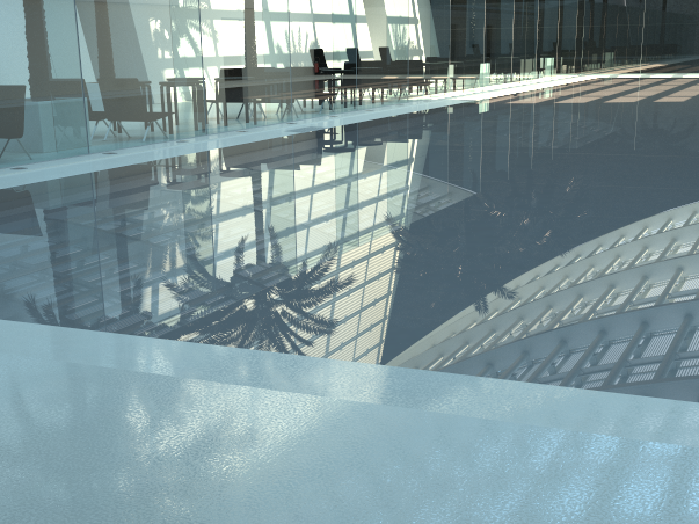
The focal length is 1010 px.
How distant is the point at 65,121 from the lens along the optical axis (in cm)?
1271

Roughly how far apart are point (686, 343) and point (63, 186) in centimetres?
747

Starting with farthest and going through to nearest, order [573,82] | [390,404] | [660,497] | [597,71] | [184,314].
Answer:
[597,71] > [573,82] > [184,314] > [390,404] > [660,497]

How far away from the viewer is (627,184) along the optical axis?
9872mm

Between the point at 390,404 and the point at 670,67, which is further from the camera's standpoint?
the point at 670,67

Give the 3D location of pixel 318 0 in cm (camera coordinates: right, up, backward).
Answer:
(-57, 464, -1885)

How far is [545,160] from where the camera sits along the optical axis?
12005 mm

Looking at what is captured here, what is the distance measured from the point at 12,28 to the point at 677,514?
10.7m

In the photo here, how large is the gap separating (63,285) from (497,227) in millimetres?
3300

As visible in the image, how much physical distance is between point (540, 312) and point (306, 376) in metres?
1.57

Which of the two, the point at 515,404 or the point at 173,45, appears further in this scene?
the point at 173,45

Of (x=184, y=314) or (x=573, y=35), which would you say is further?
(x=573, y=35)

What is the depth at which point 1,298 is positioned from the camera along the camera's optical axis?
5.72 m

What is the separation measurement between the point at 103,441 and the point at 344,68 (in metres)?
17.2

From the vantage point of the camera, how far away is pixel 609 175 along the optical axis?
1057 cm

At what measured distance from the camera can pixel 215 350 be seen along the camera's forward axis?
4621mm

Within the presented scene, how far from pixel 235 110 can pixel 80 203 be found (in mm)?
7418

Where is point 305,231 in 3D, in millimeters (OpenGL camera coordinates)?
(-332, 223, -7681)

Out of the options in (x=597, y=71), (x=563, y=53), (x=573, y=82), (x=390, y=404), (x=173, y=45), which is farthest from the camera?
(x=597, y=71)

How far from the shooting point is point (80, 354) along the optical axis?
4551mm

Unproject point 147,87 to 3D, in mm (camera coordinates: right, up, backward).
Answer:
(-2774, 2368, -14252)

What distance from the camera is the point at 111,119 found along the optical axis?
13.6m

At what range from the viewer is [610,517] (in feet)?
9.21
